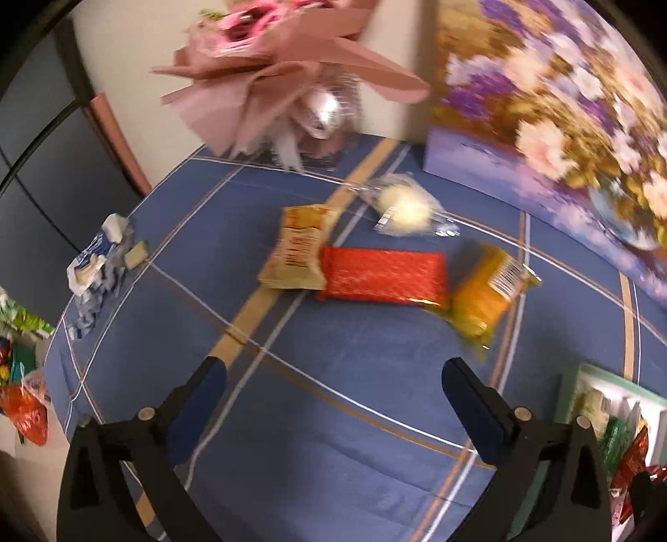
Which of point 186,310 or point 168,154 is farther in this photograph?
point 168,154

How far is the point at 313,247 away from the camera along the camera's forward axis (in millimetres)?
228

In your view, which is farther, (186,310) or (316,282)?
(186,310)

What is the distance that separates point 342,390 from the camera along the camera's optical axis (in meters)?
0.192

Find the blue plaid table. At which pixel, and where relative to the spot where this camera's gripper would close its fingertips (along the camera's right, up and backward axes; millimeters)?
(333, 417), offset (1, -67, -51)

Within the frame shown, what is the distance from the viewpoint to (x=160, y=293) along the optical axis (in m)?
0.268

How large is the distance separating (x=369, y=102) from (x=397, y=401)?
0.420m

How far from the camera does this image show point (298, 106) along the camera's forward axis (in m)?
0.220

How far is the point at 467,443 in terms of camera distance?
153 millimetres

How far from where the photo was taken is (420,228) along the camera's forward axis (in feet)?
0.791

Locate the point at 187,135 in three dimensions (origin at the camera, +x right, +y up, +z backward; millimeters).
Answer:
(-489, 508, -651)

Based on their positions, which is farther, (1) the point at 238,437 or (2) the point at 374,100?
(2) the point at 374,100

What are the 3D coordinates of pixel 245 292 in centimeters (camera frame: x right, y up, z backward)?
(-8.9, -0.6, -25.2)

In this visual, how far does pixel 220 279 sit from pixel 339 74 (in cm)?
25.8

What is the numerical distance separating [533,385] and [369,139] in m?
0.417

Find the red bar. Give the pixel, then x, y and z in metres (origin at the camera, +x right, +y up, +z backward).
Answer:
(382, 274), at (0.045, 0.010, -0.231)

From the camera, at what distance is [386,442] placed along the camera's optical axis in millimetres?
166

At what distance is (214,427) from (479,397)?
208 mm

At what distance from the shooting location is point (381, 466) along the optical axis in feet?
0.512
